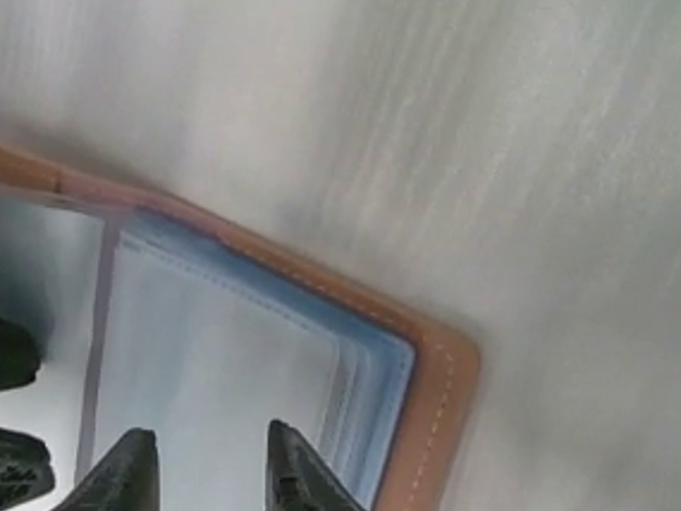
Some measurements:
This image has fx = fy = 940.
<question>is pixel <620, 311> closer than 0.097 meters to the camera
A) No
B) Yes</question>
<answer>A)</answer>
<question>Is pixel <125, 237> more than 0.078 meters from where the picture was taken?
A) No
B) Yes</question>
<answer>B)</answer>
<question>I need to know which of pixel <175, 79> and pixel <548, 495> is farther from the camera.
A) pixel <175, 79>
B) pixel <548, 495></question>
<answer>A)</answer>
<question>Where along the depth axis is pixel <555, 99>, counting from the camera?
A) 0.046 meters
B) 0.146 meters
C) 0.082 meters</question>
<answer>B)</answer>
